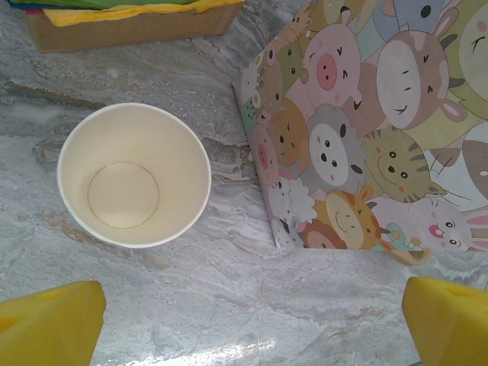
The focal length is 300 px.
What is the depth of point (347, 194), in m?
0.237
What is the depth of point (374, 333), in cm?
41.1
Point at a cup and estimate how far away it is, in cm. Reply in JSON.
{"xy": [134, 174], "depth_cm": 27.8}
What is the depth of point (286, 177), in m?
0.302
